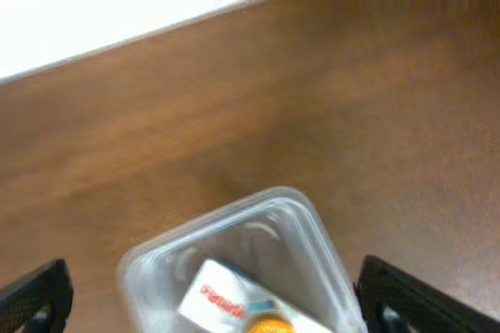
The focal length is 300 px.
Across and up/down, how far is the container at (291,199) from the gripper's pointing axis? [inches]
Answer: 1.9 in right; 1.3 in down
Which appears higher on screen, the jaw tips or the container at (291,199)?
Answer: The container at (291,199)
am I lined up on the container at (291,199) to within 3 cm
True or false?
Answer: False
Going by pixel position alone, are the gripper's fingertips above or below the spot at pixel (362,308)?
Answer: Above
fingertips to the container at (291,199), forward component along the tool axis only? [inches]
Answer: 3.8 in
